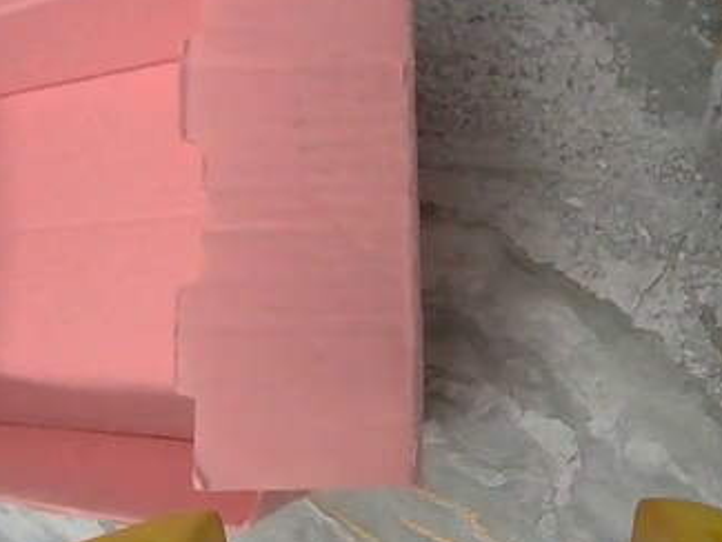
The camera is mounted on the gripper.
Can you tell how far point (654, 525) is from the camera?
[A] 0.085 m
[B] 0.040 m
A
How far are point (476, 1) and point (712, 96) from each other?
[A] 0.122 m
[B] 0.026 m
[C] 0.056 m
C
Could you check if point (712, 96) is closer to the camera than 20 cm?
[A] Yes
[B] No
A
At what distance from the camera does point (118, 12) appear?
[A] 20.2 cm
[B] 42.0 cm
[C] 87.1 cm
A
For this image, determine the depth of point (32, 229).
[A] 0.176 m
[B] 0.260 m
B
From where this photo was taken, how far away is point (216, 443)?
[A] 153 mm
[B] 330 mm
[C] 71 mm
A
